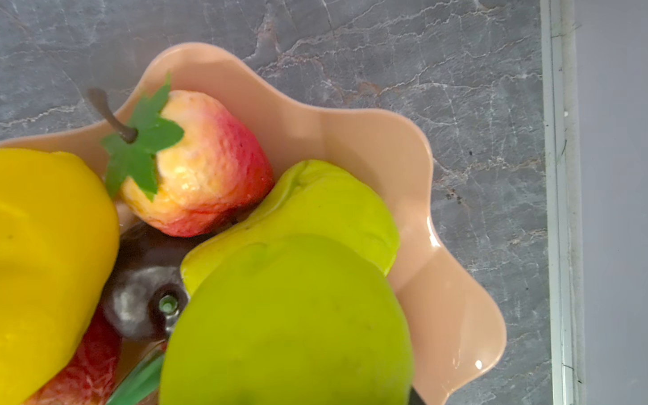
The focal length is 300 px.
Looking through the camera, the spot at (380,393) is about 6.5 centimetres away.
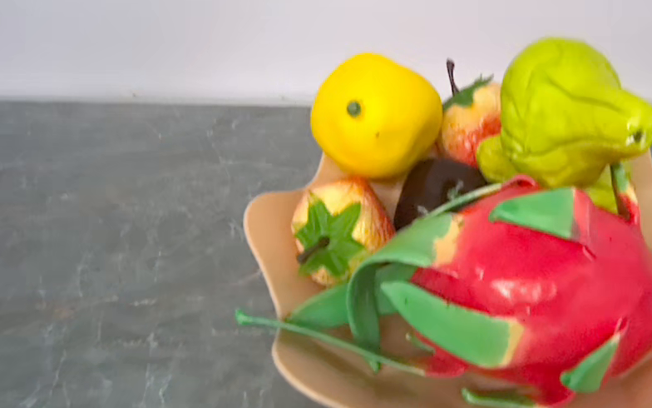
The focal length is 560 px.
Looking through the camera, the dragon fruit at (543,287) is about 21.1 centimetres away.
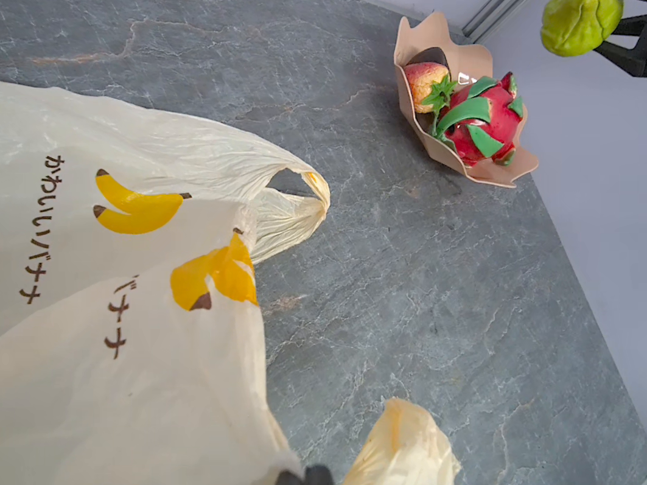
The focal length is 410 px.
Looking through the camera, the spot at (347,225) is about 44.1 centimetres away.
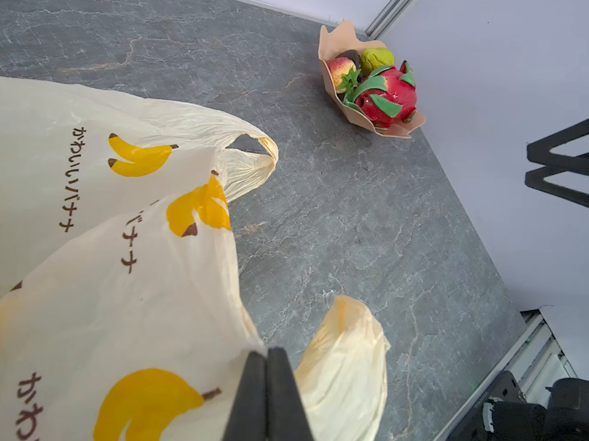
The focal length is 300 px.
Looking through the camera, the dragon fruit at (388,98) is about 51.1 centimetres away.
